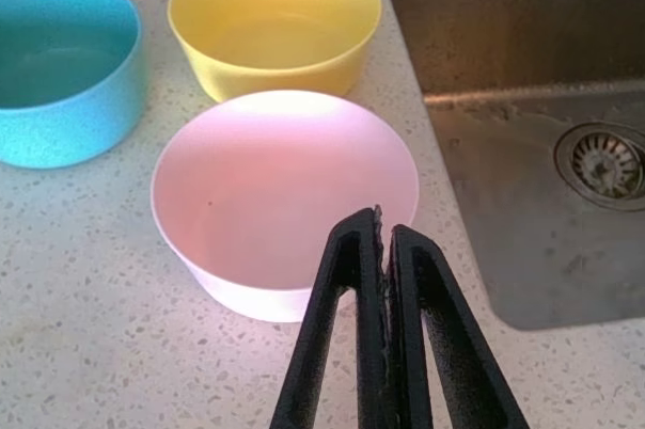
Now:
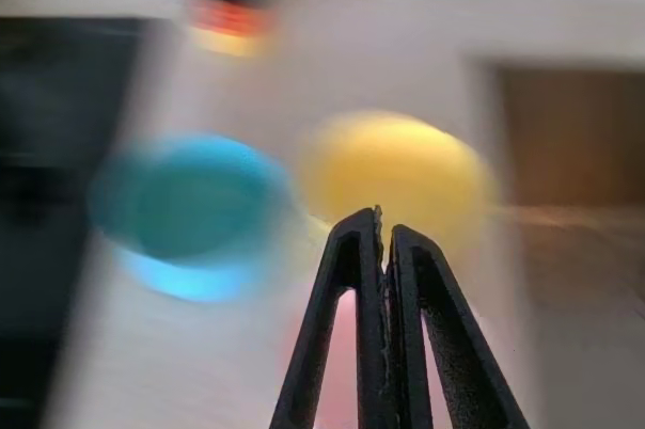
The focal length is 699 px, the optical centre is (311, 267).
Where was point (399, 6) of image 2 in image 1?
out of view
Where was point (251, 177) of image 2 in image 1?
[107, 19]
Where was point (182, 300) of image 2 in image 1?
[39, 171]
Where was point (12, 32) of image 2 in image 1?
out of view
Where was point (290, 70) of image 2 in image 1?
out of view
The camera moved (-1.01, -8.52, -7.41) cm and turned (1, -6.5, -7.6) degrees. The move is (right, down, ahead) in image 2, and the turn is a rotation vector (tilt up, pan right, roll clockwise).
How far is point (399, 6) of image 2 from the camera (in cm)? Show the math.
In image 1: out of view, so can't triangulate
Depth ≈ 67.0 cm
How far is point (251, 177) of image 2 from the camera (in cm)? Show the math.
In image 1: (107, 19)
Lens distortion: small
Without the rotation = (107, 19) rotated by (-1, 6.5, 7.6) degrees = (224, 19)
Parallax in y = 19 - 177 = -158 px
Pixels from centre = 19 - 267 = -248 px
Depth = (focal length * move down - pixels from centre * move ahead) / parallax = (699 * (-8.52) - (-248) * (-7.41)) / (-158) = (-5955.48 - 1837.68) / (-158) = -7793.16 / (-158) = 49.3 cm
